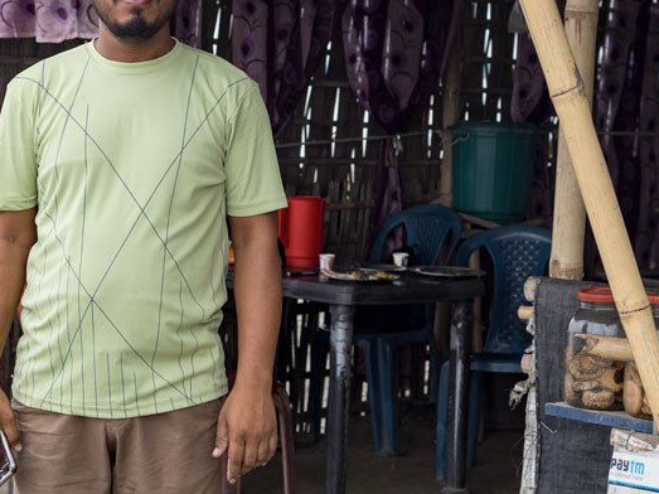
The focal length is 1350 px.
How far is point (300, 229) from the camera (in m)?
5.473
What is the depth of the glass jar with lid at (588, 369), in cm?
300.6
